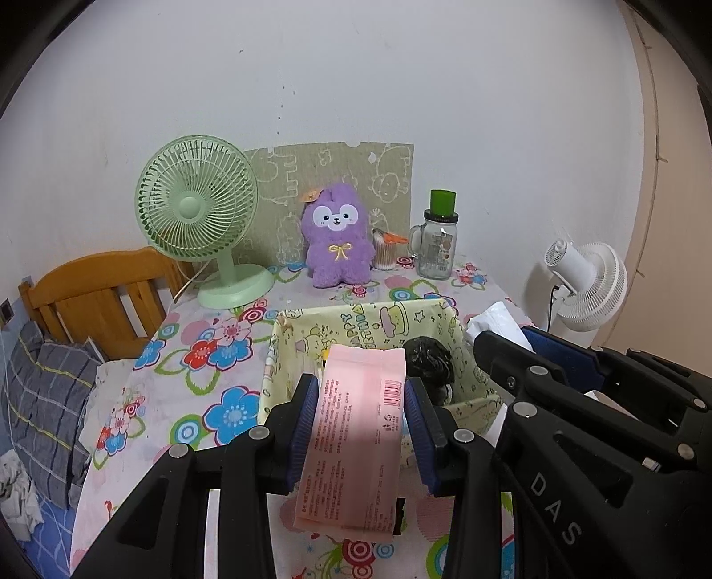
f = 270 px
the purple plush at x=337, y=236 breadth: 5 in
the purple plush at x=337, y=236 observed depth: 20 in
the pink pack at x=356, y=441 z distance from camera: 4 in
